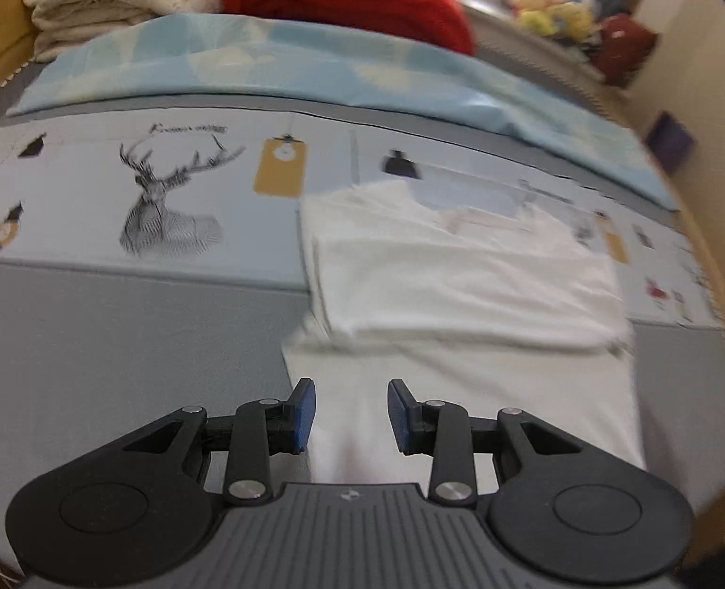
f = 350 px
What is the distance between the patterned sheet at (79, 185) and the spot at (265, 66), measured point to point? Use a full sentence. In the real scene, the patterned sheet at (79, 185) and the spot at (265, 66) are separated by 382 mm, point to point.
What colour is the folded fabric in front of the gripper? It is white.
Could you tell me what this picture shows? A two-fingered gripper is held over a partly folded piece of cloth lying on a printed sheet, with more fabrics piled behind it.
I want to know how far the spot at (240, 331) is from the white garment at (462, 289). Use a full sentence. Measured in 3D, the distance from the spot at (240, 331) to the white garment at (462, 289) is 231 mm.
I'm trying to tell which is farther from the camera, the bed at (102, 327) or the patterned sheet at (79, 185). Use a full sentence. Measured from the camera, the farther of the bed at (102, 327) and the patterned sheet at (79, 185) is the patterned sheet.
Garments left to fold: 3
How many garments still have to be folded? There are 3 garments left to fold.
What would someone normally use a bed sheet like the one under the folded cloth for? It is normally used to cover a mattress for sleeping on.
